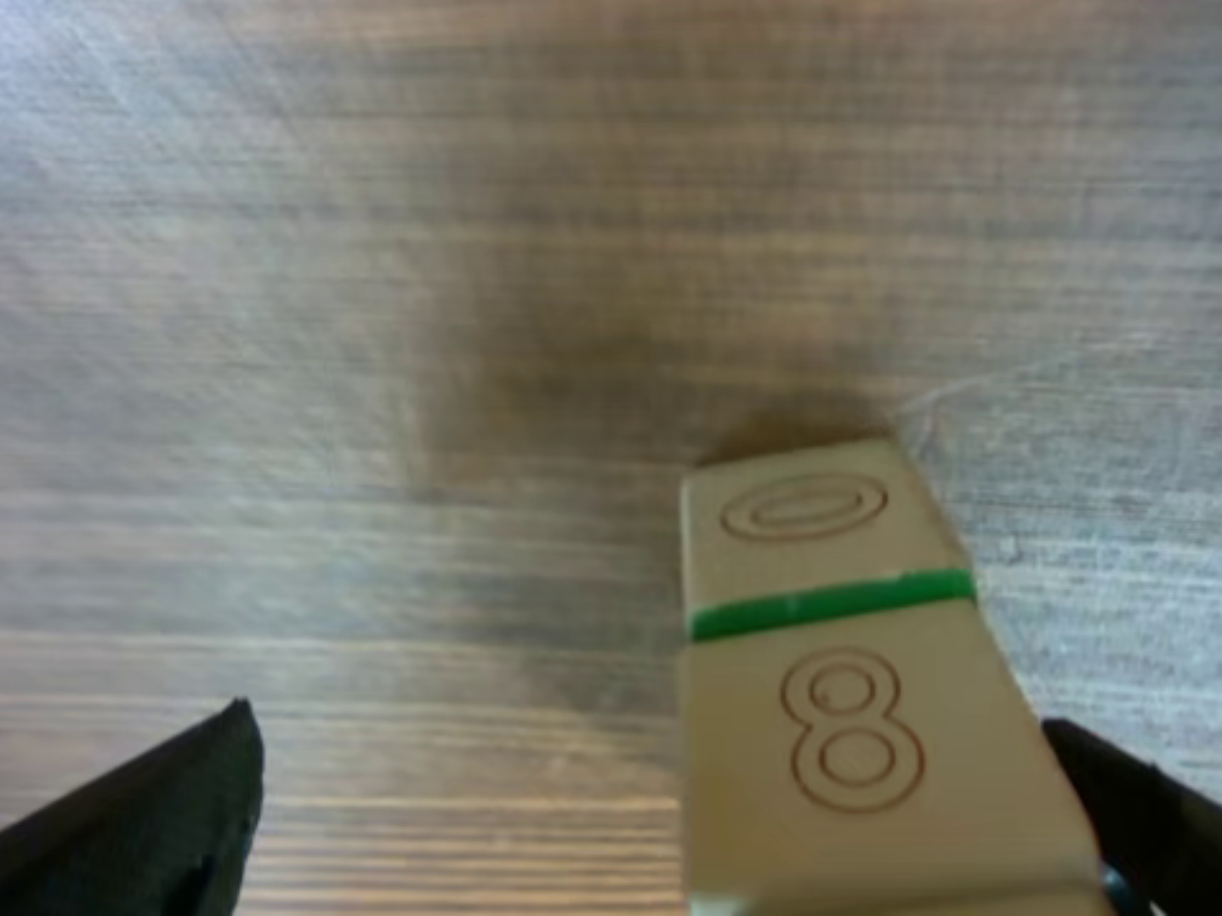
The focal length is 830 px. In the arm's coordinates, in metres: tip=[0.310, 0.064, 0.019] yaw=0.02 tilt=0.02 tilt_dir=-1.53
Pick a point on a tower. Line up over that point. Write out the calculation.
Tower: at (840, 664)
Where the gripper would land: (642, 597)
Error right in the image ≈ 0.019 m
Error up in the image ≈ 0.019 m (as if seen from straight overhead; perspective puts the point's pixel below the landing spot)
Image right, in the arm's axes = (cos(yaw), sin(yaw)) = (cos(0.02), sin(0.02)) = (1.000, 0.020)
Image up, in the arm's axes = (-sin(yaw), cos(yaw)) = (-0.020, 1.000)
Move = error right × image right + error up × image up = 0.019 × (1.000, 0.020) + 0.019 × (-0.020, 1.000) = (0.019, 0.019) m
Target = tip + move = (0.310, 0.064) + (0.019, 0.019) = (0.329, 0.083) m
Length of the move = √(0.019² + 0.019²) = 0.027 m
Lined up before the move (within 0.02 m)? 0.027 ≥ 0.02, so no
